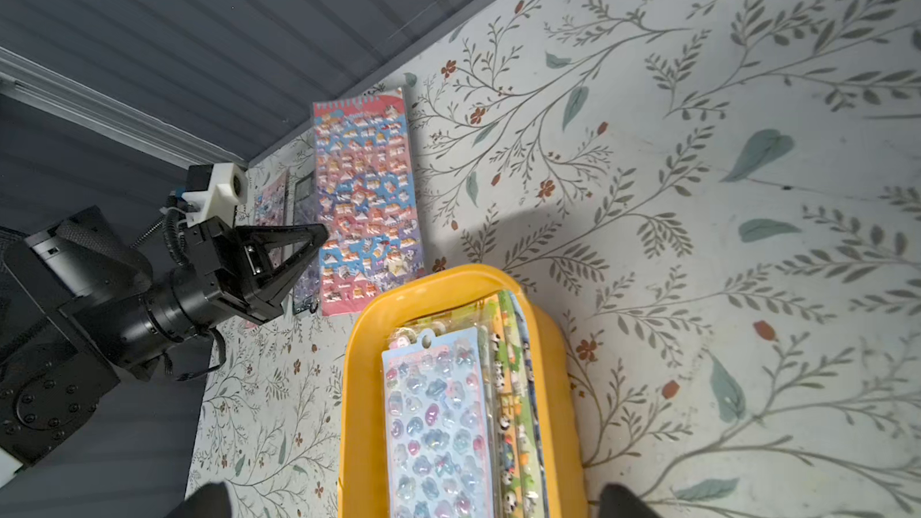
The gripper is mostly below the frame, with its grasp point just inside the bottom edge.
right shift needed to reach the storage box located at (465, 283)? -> yep
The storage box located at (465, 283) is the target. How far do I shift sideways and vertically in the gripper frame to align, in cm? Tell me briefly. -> Shift 3.0 cm to the right and 2.1 cm down.
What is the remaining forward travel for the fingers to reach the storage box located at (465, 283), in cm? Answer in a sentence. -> The forward distance from the fingertips along the tool axis to the storage box located at (465, 283) is 15.9 cm.
